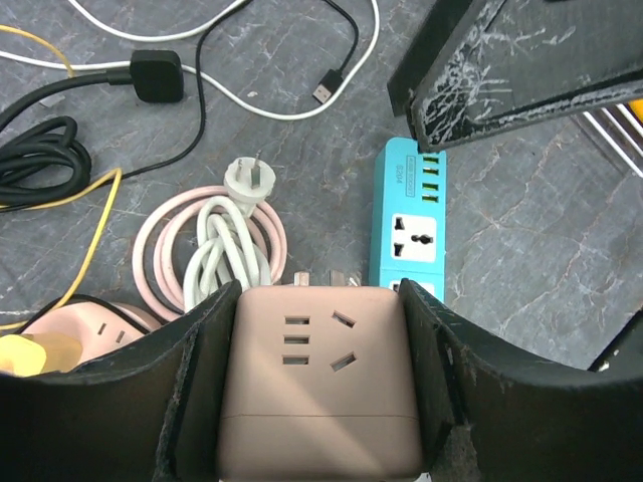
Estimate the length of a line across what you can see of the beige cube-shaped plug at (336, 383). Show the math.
Physical size ≈ 5.3 cm
Edge pixels: (226, 383), (413, 383)
Size in the image = 413 - 226 = 187 px
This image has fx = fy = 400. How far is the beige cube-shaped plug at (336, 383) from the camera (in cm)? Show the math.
Distance = focal length * physical size / size in the image = 400 * 5.3 / 187 = 11.3 cm
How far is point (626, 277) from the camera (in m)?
0.341
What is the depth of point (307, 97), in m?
0.331
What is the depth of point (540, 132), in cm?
35.7
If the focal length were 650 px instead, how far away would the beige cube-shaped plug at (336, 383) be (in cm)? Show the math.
Distance = focal length * physical size / size in the image = 650 * 5.3 / 187 = 18.4 cm
